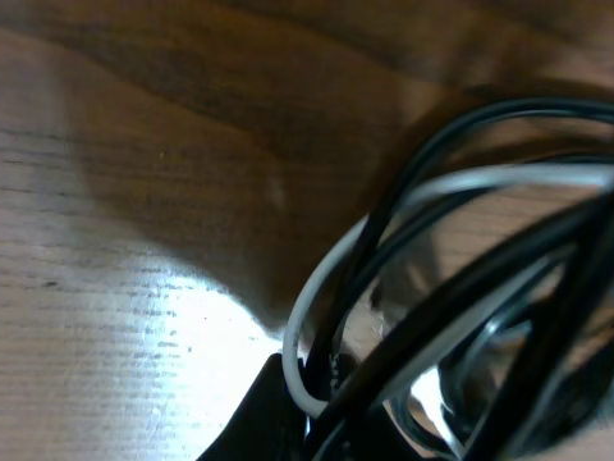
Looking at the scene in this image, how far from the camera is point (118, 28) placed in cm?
6.7

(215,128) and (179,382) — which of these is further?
(179,382)

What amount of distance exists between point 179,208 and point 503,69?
0.07 m

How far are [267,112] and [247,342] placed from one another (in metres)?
0.06

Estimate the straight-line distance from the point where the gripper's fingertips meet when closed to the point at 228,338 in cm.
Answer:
2.2

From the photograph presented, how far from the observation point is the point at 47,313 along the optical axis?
9.0cm

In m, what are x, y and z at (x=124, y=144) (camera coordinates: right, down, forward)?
(-0.033, -0.016, 0.076)

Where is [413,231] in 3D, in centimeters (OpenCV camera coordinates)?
(2.4, 0.0, 9.4)

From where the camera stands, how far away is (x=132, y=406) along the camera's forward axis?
4.25 inches

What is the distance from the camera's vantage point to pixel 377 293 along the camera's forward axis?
0.335ft

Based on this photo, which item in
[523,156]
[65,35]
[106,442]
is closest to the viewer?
[65,35]

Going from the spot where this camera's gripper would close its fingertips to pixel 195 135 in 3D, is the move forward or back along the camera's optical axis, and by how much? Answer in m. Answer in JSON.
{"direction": "back", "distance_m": 0.018}

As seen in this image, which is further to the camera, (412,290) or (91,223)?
(412,290)

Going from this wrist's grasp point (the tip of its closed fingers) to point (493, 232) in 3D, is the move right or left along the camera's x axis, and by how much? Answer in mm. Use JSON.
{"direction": "right", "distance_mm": 45}

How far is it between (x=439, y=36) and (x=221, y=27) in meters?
0.04

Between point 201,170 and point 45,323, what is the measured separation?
50 mm

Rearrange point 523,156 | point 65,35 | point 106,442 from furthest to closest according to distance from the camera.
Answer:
point 106,442, point 523,156, point 65,35

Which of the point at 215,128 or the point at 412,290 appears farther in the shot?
the point at 412,290

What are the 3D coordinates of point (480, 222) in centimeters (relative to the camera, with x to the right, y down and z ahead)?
(4.1, -0.2, 9.7)

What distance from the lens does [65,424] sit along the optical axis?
0.351ft

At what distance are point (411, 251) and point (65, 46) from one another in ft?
0.26

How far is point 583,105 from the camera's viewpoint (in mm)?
86

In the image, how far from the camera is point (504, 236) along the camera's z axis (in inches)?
3.99

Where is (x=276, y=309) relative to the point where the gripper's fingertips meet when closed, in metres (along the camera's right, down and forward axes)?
(-0.008, -0.015, 0.005)

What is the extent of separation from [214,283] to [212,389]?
0.113ft

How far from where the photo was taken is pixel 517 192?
95 millimetres

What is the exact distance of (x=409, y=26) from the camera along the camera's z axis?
0.07m
